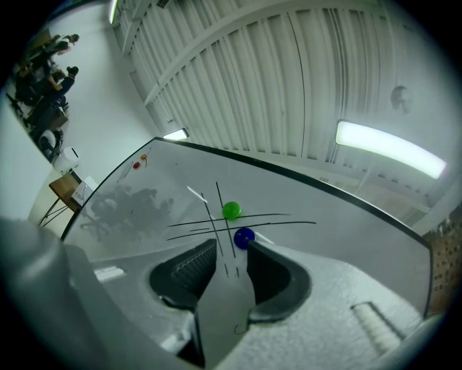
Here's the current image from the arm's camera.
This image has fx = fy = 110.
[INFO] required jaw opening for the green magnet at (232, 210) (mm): 29
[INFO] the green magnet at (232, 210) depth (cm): 16.6
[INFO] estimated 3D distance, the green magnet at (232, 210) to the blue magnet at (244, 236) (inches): 1.7
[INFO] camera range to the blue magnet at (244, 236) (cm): 14.0
